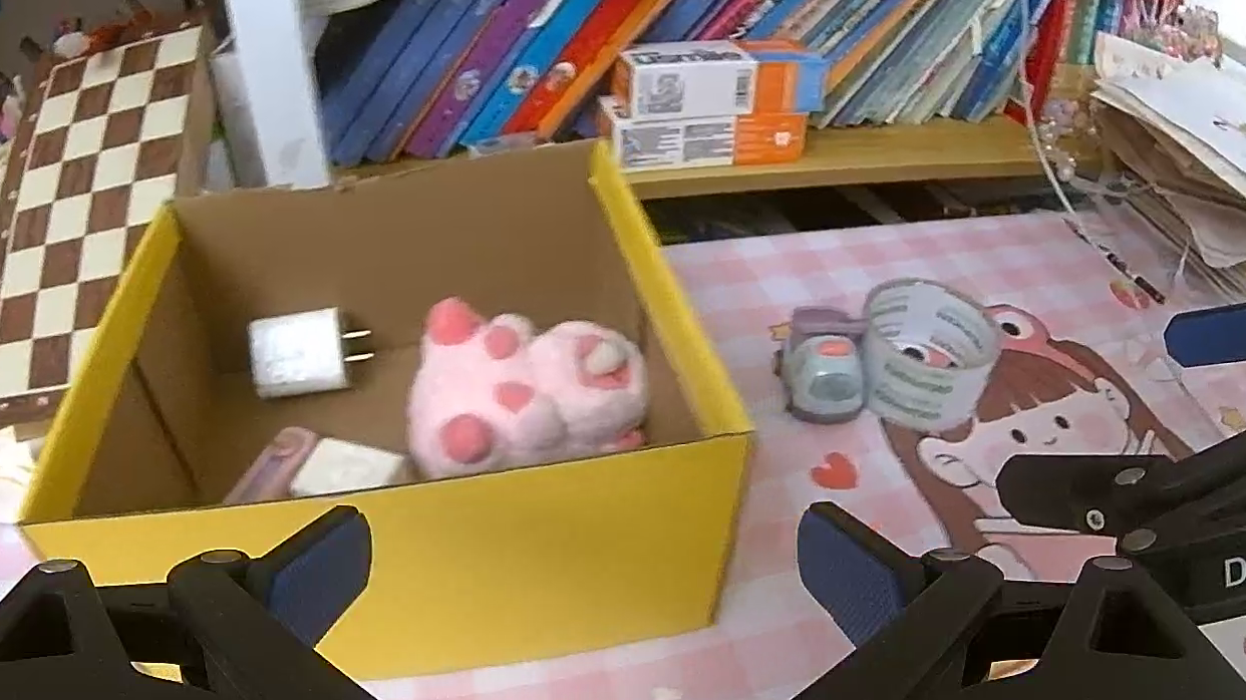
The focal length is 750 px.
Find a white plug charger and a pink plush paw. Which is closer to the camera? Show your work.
White plug charger: at (297, 351), depth ≈ 37.9 cm
Pink plush paw: at (526, 394), depth ≈ 30.8 cm
Compare the depths: 30.8 < 37.9
Closer to the camera: pink plush paw
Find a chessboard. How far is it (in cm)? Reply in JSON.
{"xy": [94, 204], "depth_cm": 37.6}
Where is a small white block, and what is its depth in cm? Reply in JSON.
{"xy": [345, 469], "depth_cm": 28.9}
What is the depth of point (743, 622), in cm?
29.2
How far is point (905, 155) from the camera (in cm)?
55.0
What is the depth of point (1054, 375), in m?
0.403
